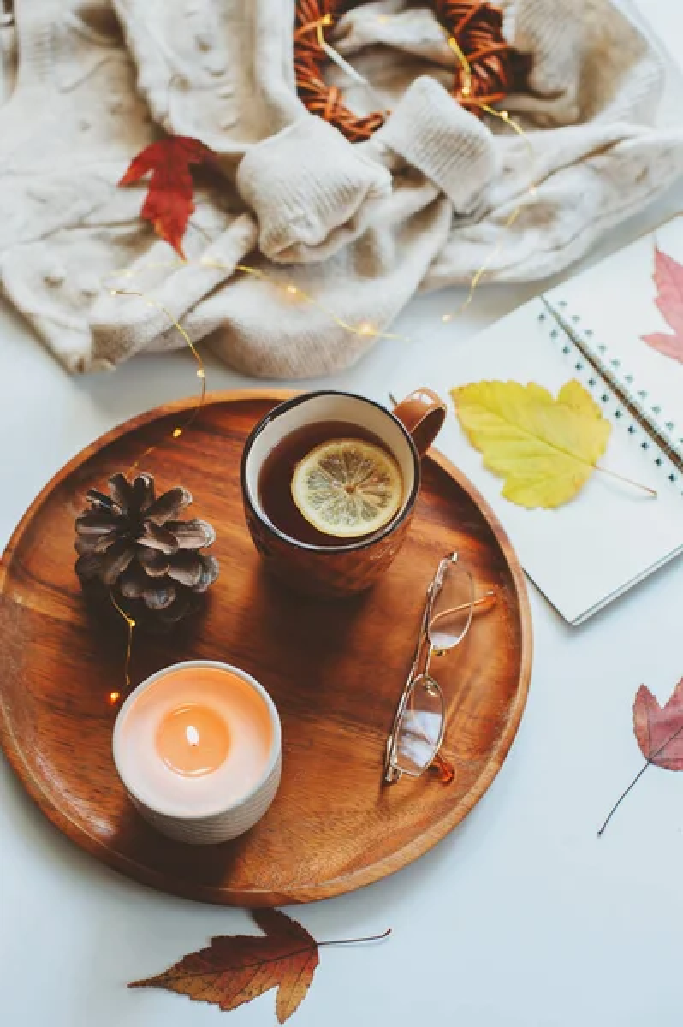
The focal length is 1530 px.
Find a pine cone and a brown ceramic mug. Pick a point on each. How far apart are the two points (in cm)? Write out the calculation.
Pine cone: pixel (144, 550), depth ≈ 81.1 cm
Brown ceramic mug: pixel (353, 552), depth ≈ 78.3 cm
Gap in the image plane ≈ 11.1 cm
Depth gap = 81.1 − 78.3 = 2.8 cm
Total distance = √(gap in the image plane² + depth gap²) = √(11.1² + 2.8²) = 11.4 cm
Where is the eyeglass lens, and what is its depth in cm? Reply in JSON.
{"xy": [420, 726], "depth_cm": 81.8}
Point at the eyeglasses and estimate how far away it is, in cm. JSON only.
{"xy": [420, 682], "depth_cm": 83.1}
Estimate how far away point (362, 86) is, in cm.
100.9
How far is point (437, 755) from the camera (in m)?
0.818
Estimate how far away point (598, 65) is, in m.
0.985
